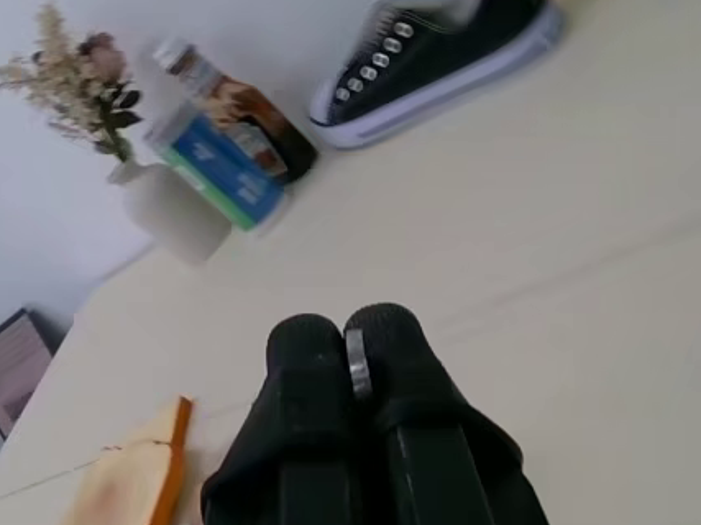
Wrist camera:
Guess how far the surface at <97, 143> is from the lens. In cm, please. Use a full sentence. The surface at <97, 143> sits 67.1 cm from the camera.
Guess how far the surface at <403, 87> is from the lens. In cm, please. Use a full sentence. The surface at <403, 87> sits 56.3 cm from the camera.
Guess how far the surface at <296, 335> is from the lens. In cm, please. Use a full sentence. The surface at <296, 335> sits 8.8 cm from the camera.
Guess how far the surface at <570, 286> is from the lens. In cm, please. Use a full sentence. The surface at <570, 286> sits 33.0 cm from the camera.
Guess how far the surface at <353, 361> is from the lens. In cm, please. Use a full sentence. The surface at <353, 361> sits 8.4 cm from the camera.
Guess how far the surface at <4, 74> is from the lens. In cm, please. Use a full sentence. The surface at <4, 74> sits 64.7 cm from the camera.
